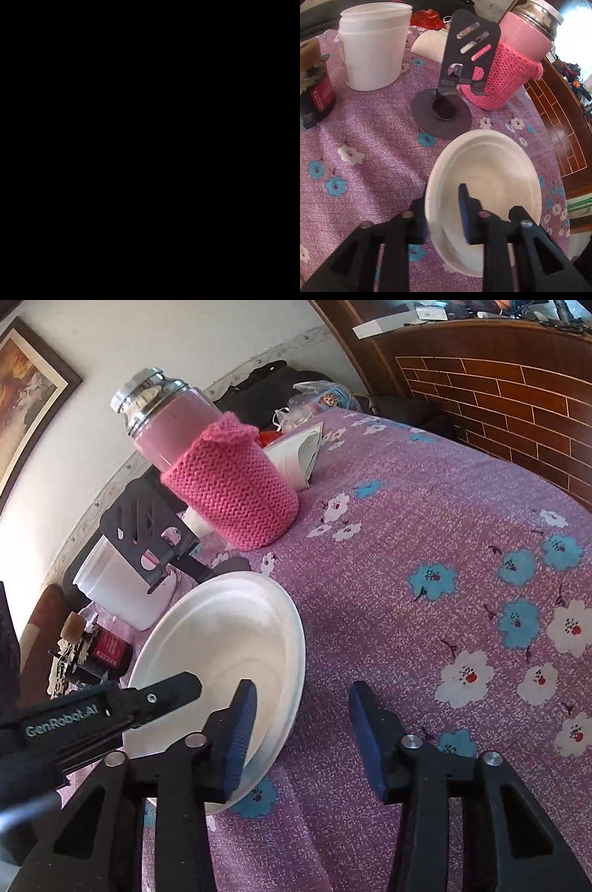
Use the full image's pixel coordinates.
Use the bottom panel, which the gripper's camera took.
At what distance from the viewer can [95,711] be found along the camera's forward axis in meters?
0.08

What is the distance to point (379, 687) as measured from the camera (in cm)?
11.9

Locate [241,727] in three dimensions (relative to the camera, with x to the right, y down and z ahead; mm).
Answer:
(-19, 45, 88)

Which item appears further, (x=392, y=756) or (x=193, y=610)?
(x=193, y=610)

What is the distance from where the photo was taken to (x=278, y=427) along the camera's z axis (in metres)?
0.94

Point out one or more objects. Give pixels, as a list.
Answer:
- brick-patterned wall (556, 415)

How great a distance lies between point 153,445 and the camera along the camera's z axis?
16.4 cm

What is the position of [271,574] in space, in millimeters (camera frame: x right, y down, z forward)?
(-19, -17, 211)

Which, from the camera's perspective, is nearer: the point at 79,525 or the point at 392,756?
the point at 392,756

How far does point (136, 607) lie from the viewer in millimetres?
269

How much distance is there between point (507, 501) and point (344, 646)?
0.13m

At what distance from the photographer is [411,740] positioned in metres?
0.08

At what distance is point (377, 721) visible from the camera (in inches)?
3.51

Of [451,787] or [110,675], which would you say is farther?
[110,675]

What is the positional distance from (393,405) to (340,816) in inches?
43.14

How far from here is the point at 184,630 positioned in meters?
0.17

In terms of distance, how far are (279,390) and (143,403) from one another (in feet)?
3.79

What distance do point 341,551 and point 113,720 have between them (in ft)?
0.51
